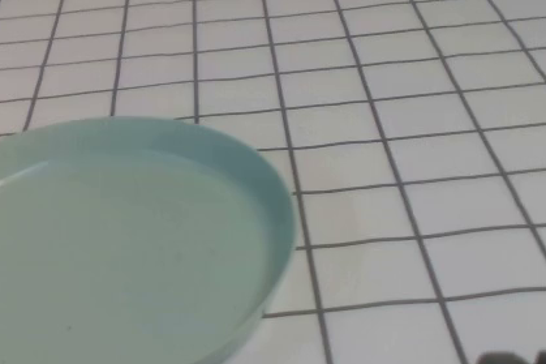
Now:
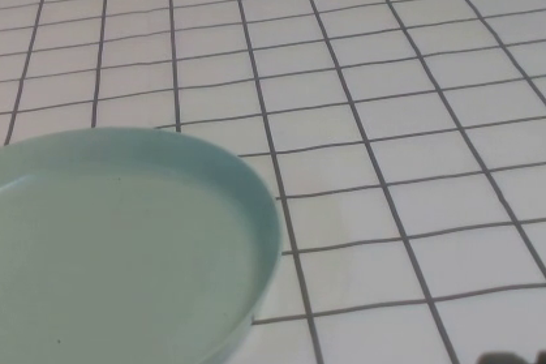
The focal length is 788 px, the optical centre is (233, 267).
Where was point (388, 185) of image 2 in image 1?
[405, 185]
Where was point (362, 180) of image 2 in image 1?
[379, 178]
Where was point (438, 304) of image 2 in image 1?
[449, 304]
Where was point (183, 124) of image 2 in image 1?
[201, 116]
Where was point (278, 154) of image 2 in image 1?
[295, 150]
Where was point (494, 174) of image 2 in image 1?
[511, 177]
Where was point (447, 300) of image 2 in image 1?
[459, 300]
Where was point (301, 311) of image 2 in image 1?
[312, 306]
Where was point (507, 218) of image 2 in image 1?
[523, 221]
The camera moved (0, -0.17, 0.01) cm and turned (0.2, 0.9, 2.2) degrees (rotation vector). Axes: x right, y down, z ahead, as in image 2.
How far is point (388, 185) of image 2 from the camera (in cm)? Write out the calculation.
Match in image 1: (405, 185)
Lens distortion: small
Without the rotation = (405, 185) rotated by (-0.2, -0.9, -2.2) degrees = (389, 182)
Parallax in y = 182 − 185 = -3 px, too small to triangulate
Estimated depth ≈ 37.9 cm
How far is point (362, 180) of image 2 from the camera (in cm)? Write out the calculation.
Match in image 1: (379, 178)
Lens distortion: small
Without the rotation = (379, 178) rotated by (-0.2, -0.9, -2.2) degrees = (363, 176)
Parallax in y = 176 − 180 = -4 px, too small to triangulate
Estimated depth ≈ 38.5 cm
